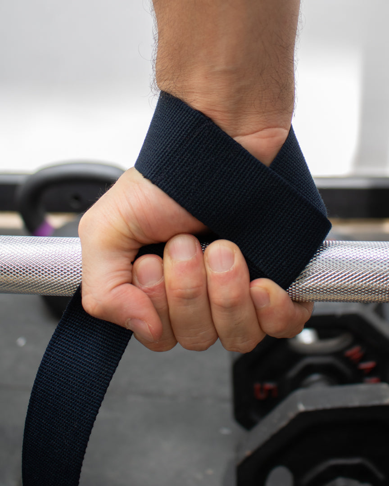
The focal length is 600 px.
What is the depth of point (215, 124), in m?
0.28
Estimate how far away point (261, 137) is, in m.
0.29
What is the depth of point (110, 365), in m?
0.31
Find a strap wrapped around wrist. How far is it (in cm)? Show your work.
Location: (237, 190)
Opposite edges: (151, 123), (314, 251)
Size in pixels = sqrt((314 - 151)^2 + (251 - 123)^2) = 207 px
True size ≈ 9.8 cm
Depth = focal length * true size / size in pixels = 600 * 9.8 / 207 = 28.4 cm
